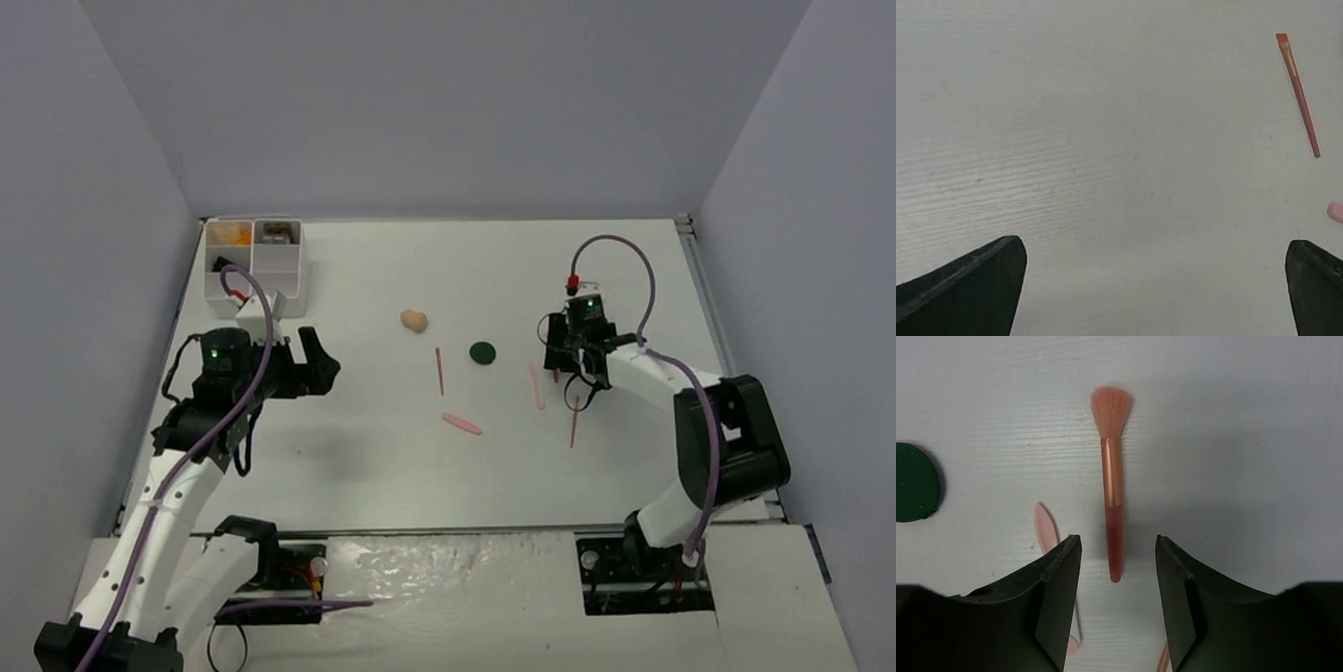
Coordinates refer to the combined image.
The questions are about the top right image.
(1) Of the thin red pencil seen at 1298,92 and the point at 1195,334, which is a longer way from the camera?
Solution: The thin red pencil seen at 1298,92
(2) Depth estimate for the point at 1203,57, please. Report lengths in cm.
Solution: Approximately 36.7 cm
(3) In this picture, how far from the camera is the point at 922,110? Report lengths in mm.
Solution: Approximately 319 mm
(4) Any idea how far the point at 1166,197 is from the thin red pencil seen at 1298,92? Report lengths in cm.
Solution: Approximately 14.0 cm
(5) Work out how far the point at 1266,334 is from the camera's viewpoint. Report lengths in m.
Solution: Approximately 0.338 m
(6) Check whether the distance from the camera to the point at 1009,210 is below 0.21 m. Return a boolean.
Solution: False
